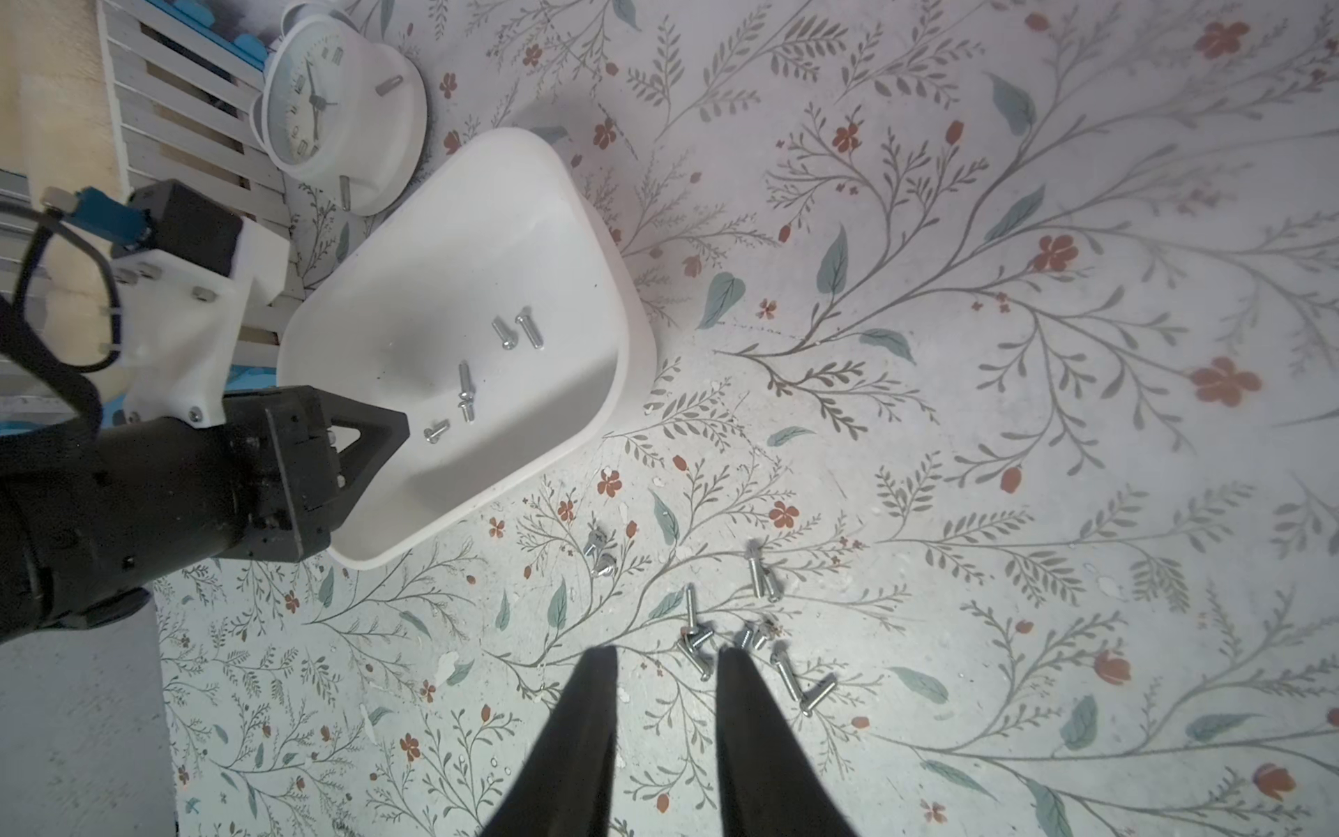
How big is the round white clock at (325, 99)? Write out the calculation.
Physical size ≈ 12.3 cm
Opposite edges: (268, 64), (419, 157)
Size in the image = √((419 − 268)² + (157 − 64)²) = 177 px
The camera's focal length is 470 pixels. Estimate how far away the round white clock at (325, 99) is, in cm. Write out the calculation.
Depth = focal length × physical size / size in the image = 470 × 12.3 / 177 = 32.7 cm
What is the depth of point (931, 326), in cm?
22.3
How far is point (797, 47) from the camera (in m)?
0.25
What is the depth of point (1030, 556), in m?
0.21
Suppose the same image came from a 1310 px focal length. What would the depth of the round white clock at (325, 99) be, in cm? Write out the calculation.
Depth = focal length × physical size / size in the image = 1310 × 12.3 / 177 = 91.0 cm
